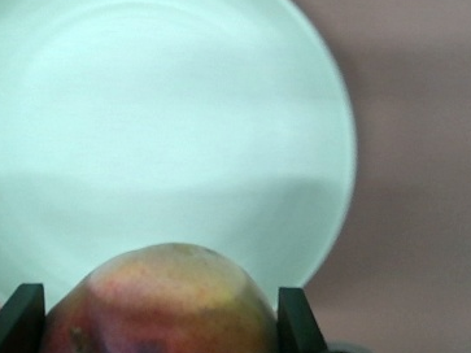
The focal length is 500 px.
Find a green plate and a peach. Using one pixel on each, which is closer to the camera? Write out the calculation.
Green plate: at (126, 94), depth ~ 27.4 cm
Peach: at (175, 322), depth ~ 13.0 cm
Depths: 13.0 < 27.4
Closer: peach
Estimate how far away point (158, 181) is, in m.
0.285
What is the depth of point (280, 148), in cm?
27.8
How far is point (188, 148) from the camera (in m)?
0.280
